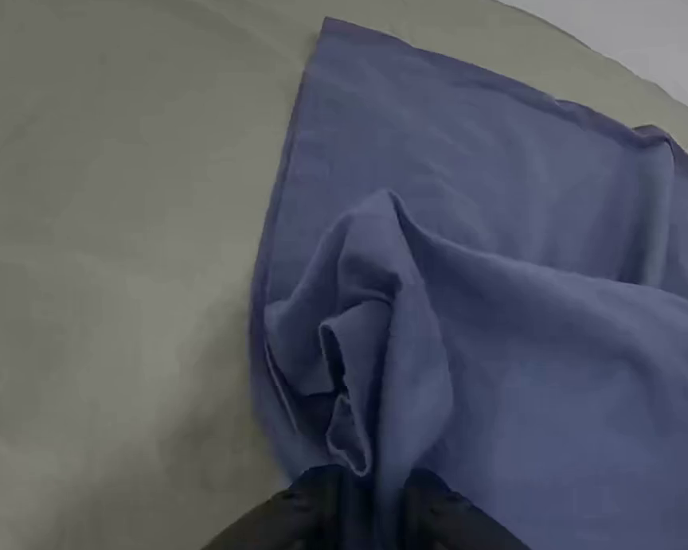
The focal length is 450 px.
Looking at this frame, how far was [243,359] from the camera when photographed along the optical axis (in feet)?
0.446

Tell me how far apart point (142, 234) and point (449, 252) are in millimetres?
114

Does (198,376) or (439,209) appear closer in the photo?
(198,376)

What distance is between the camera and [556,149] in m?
0.272

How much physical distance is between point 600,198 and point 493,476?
0.654ft

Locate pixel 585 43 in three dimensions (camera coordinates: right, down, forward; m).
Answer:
(0.510, -0.505, 0.798)

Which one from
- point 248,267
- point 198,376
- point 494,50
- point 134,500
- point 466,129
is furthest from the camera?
point 494,50

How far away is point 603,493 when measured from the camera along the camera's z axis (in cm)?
13.3

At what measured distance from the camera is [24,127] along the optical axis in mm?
177

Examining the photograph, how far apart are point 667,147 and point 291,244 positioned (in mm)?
350

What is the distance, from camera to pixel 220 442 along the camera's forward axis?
11.8 cm

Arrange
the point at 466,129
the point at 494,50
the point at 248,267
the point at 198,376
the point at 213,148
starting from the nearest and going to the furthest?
the point at 198,376 < the point at 248,267 < the point at 213,148 < the point at 466,129 < the point at 494,50

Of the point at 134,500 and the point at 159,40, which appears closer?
the point at 134,500

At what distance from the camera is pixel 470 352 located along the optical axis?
0.514 feet

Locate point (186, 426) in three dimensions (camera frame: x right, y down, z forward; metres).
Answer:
(-0.045, 0.042, 0.118)

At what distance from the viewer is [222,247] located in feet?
0.530

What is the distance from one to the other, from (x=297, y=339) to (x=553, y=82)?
447 mm

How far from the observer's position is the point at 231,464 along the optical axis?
0.115 meters

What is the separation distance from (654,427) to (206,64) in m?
0.299

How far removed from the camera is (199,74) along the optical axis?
0.235 meters

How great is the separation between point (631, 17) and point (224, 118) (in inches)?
37.96

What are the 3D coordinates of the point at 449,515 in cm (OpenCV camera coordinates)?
(2.1, 4.9, 8.1)

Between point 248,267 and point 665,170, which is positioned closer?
point 248,267
